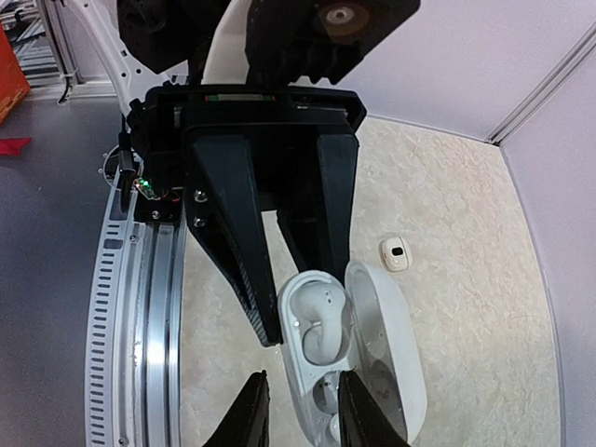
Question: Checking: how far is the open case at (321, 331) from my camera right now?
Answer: 9.5 cm

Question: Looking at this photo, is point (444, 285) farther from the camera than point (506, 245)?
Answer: no

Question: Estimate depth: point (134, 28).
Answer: 17.7 cm

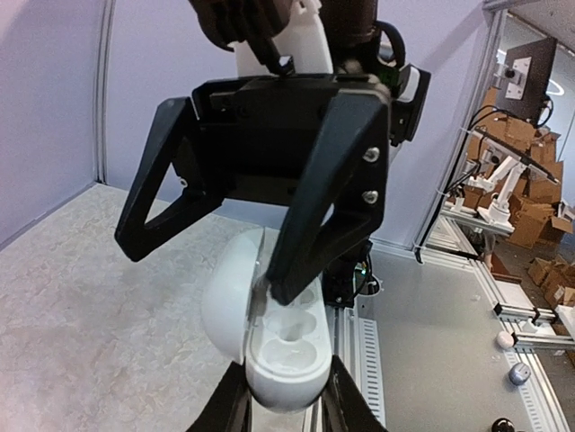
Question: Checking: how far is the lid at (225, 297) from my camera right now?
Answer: 8.8 cm

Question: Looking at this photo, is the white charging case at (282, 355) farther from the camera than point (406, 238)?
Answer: no

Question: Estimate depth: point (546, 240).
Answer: 320.5 cm

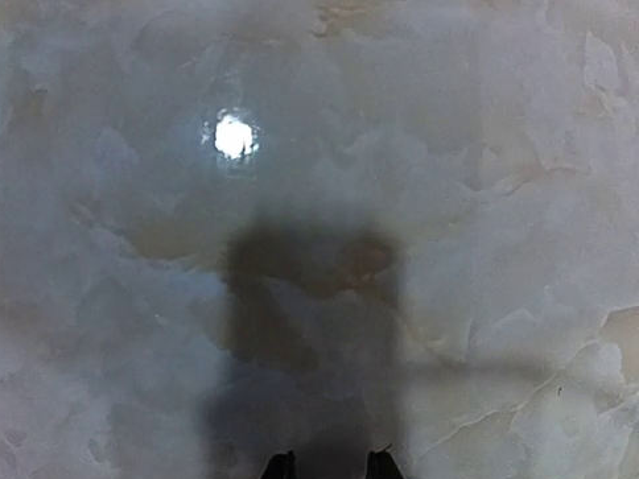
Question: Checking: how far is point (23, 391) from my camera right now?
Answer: 8.7 cm

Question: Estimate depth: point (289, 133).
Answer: 9.3 cm

